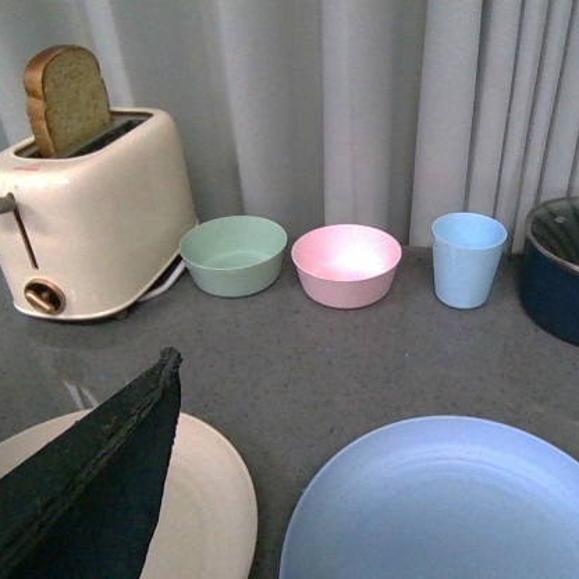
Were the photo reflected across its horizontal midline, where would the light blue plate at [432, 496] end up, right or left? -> right
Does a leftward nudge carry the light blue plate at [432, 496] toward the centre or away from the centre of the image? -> toward the centre
